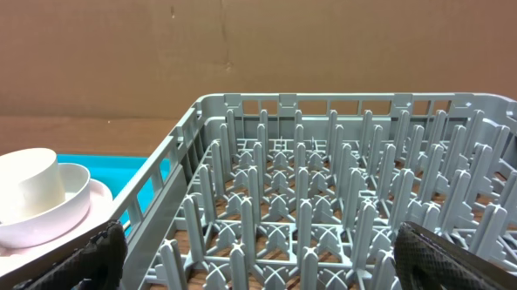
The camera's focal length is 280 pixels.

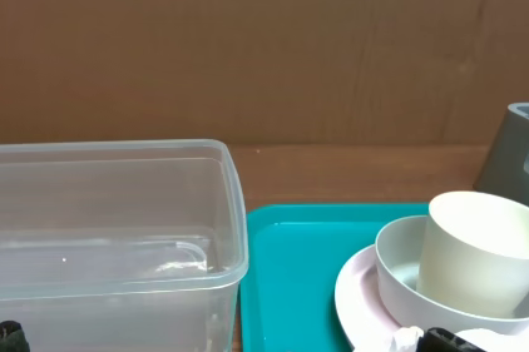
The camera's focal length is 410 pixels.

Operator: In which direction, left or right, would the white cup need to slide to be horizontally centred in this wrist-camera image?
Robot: left
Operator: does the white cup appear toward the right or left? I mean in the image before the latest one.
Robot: left
